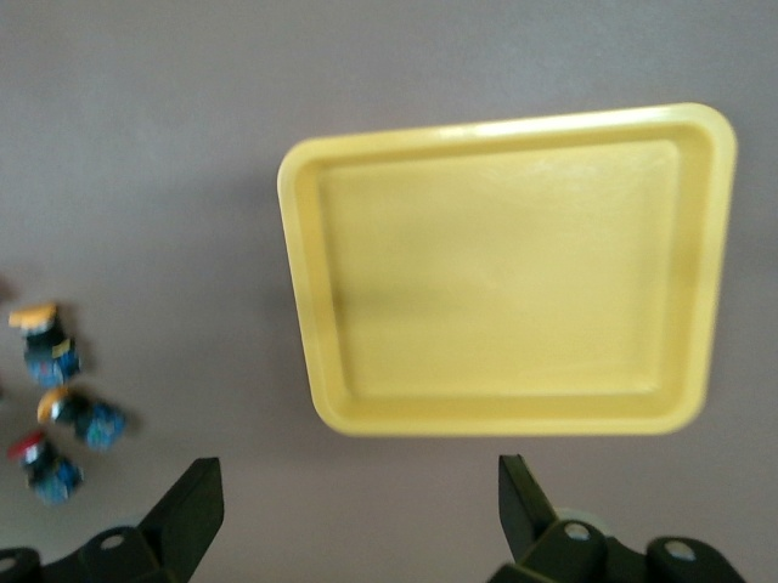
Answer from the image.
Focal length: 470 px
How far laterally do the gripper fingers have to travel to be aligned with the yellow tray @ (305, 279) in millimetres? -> 60 mm left
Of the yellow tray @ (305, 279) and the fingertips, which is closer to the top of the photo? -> the yellow tray @ (305, 279)
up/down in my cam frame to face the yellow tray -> up
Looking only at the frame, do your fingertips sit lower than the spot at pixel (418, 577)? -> no
